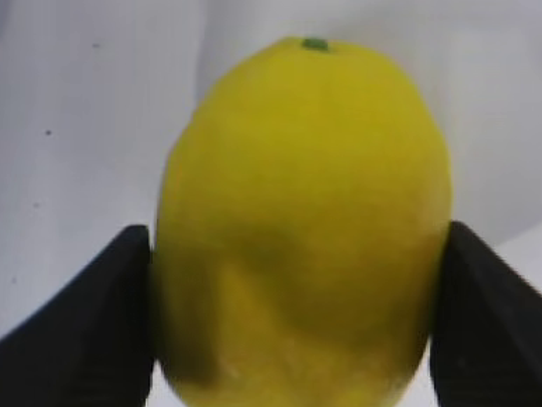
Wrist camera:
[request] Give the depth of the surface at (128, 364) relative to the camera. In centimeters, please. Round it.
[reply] Estimated at 10 cm.
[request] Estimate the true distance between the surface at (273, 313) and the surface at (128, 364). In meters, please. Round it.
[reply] roughly 0.02 m
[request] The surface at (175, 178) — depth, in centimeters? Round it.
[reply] Estimated at 11 cm.
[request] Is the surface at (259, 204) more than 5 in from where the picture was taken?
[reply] No
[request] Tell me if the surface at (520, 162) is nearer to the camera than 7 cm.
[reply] No
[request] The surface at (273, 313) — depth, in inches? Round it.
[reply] Looks like 4 in.
